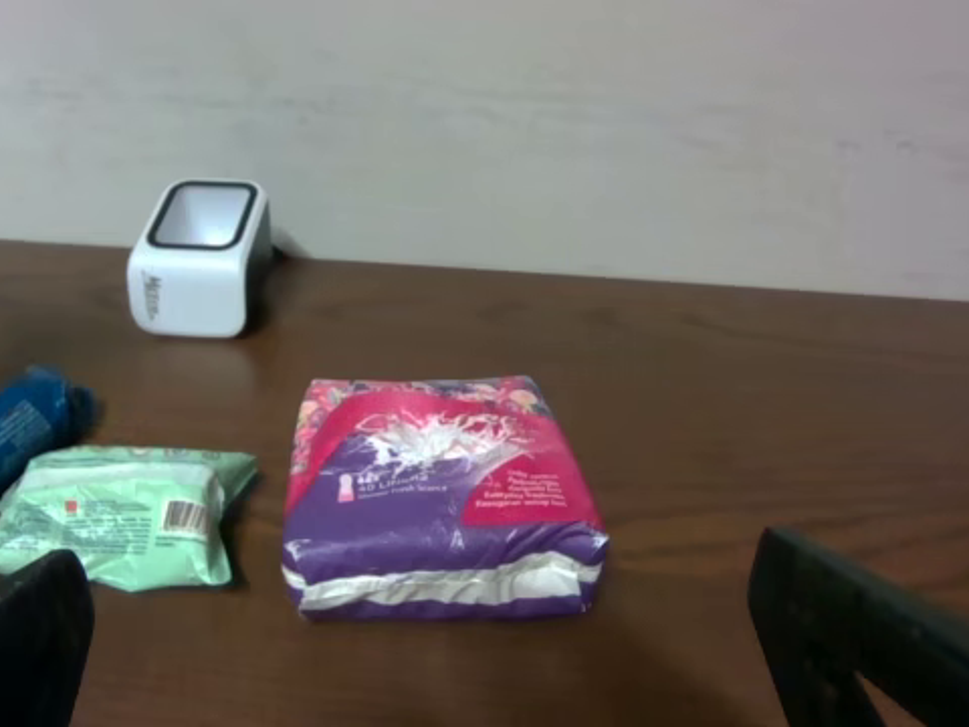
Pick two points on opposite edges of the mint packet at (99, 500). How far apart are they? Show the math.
Physical span ≈ 6.6 cm
Endpoints: (97, 581), (102, 446)
Span in pixels = √((102 − 97)² + (581 − 446)²) = 135 px
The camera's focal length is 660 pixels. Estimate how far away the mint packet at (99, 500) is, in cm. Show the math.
Depth = focal length × physical span ÷ span in pixels = 660 × 6.6 ÷ 135 = 32.3 cm
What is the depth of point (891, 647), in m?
0.067
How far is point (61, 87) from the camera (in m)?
0.585
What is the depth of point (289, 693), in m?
0.258
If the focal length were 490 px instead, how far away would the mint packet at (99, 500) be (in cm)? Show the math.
Depth = focal length × physical span ÷ span in pixels = 490 × 6.6 ÷ 135 = 24.0 cm
